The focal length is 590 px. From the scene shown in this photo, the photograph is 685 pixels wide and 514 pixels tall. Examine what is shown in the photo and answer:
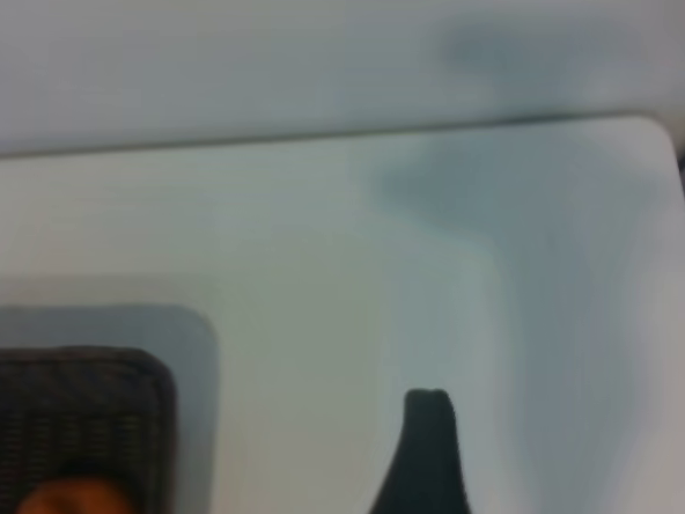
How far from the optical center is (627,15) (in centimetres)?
39.5

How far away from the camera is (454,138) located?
52.6 cm

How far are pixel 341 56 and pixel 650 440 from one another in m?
0.351

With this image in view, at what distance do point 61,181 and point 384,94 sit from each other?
30.3 centimetres

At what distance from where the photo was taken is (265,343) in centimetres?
47.8

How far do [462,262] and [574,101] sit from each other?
162mm

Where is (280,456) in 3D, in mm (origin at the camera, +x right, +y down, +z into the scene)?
(-46, 149, 447)

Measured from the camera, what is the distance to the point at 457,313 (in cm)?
47.1

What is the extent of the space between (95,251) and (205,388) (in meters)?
0.157

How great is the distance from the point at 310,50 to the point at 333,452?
291mm

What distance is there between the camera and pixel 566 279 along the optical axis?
472 millimetres

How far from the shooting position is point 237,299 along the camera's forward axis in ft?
1.614

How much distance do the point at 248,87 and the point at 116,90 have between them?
98 mm

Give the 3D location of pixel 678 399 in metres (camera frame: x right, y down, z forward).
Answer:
(0.244, 0.104, 0.433)

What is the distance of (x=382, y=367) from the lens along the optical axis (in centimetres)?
46.3

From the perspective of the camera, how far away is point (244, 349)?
478mm

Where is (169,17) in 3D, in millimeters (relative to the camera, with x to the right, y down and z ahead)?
(-110, -152, 380)

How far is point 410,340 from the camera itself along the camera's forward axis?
467 mm
